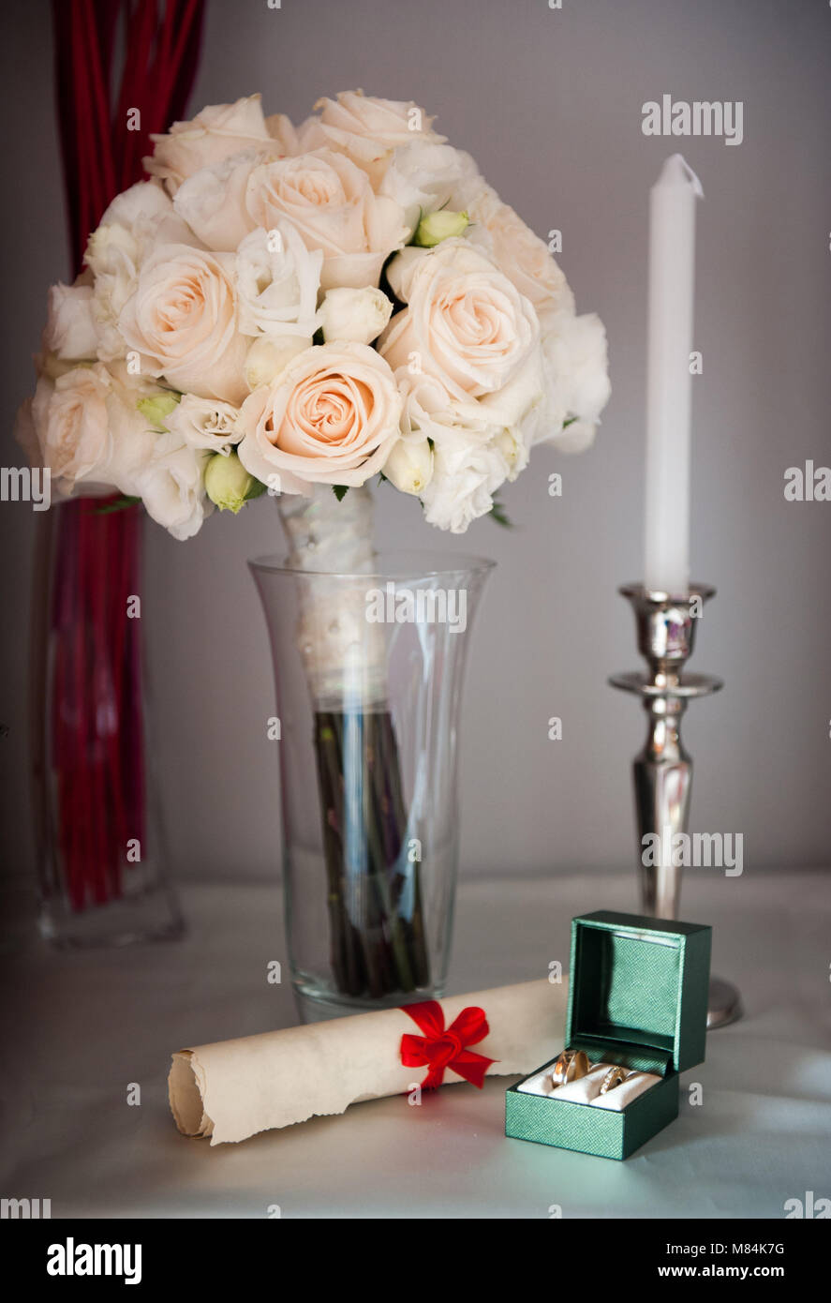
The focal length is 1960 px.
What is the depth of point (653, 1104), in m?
0.77
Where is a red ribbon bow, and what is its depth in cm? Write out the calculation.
Position in the image: (446, 1044)
Opposite edges: (403, 1011), (490, 1065)
Size in the image = √((490 - 403)² + (1065 - 1011)²) = 102 px
True size ≈ 4.2 cm
Distance from the camera = focal length × true size / size in the image = 1960 × 4.2 / 102 = 80.7 cm
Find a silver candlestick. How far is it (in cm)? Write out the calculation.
Position in the image: (668, 752)
Opposite edges: (657, 591), (707, 1025)
Size in the image = √((707 - 657)² + (1025 - 591)²) = 437 px
True size ≈ 19.7 cm
Distance from the camera = focal length × true size / size in the image = 1960 × 19.7 / 437 = 88.4 cm
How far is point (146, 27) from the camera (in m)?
0.98
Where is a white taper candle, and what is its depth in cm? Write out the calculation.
Position in the image: (671, 377)
Opposite edges: (667, 591), (675, 154)
Size in the image = √((675 - 667)² + (591 - 154)²) = 437 px
True size ≈ 19.5 cm
Distance from the camera = focal length × true size / size in the image = 1960 × 19.5 / 437 = 87.5 cm
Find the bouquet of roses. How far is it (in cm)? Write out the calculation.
Position in the image: (319, 397)
Opposite edges: (280, 117), (391, 991)
Size in the image = √((391 - 280)² + (991 - 117)²) = 881 px
True size ≈ 35.5 cm
Distance from the camera = focal length × true size / size in the image = 1960 × 35.5 / 881 = 79.0 cm
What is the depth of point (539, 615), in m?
1.09
